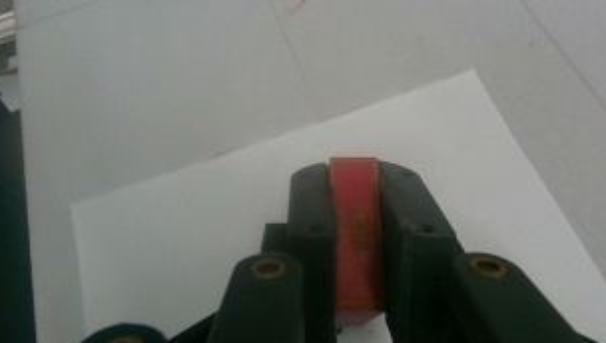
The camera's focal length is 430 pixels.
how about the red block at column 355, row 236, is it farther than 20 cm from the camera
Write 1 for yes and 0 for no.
0
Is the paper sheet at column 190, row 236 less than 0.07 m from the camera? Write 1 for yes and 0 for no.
0
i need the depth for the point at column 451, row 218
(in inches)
about 5.3 in
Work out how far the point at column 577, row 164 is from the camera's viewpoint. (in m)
about 0.138 m
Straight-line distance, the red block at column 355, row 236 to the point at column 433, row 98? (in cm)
about 8.0 cm
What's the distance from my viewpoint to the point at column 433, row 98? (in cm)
about 15.3 cm
